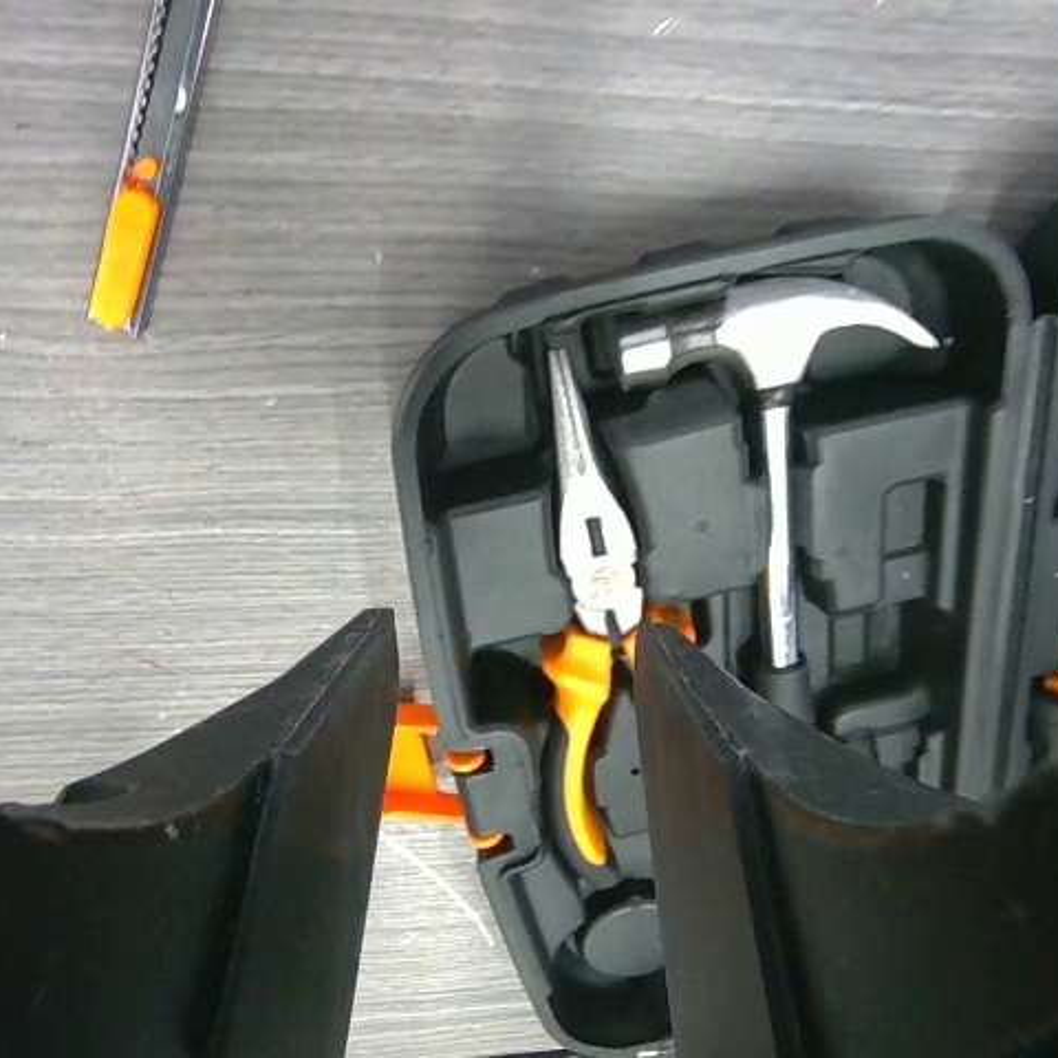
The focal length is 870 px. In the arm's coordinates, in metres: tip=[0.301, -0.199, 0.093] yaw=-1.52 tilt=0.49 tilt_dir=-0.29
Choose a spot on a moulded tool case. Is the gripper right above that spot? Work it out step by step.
Moulded tool case: pixel (937, 461)
Where the gripper would land: (475, 516)
Offset right in the picture ≈ 0.112 m
Offset up in the picture ≈ 0.008 m
Picture right, in the arm's axes = (cos(yaw), sin(yaw)) = (cos(-1.52), sin(-1.52)) = (0.051, -0.999)
Picture up, in the arm's axes = (-sin(yaw), cos(yaw)) = (0.999, 0.051)
Move = offset right · picture right + offset up · picture up = 0.112 · (0.051, -0.999) + 0.008 · (0.999, 0.051) = (0.014, -0.111) m
Goal = tip + move = (0.301, -0.199) + (0.014, -0.111) = (0.315, -0.310) m
Length of the move = √(0.014² + (-0.111)²) = 0.112 m
Lined up (within 0.02 m)? 0.112 ≥ 0.02, so no
